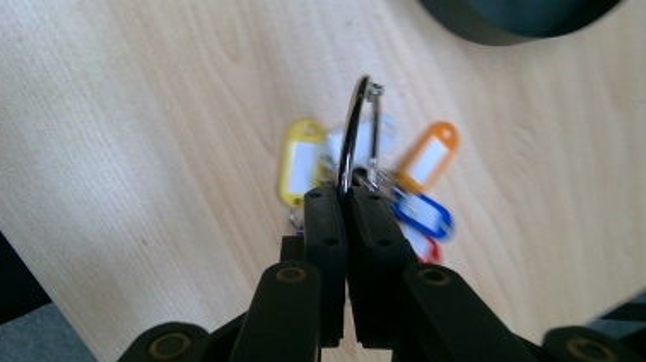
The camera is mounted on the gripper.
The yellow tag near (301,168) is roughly 2.1 cm across.
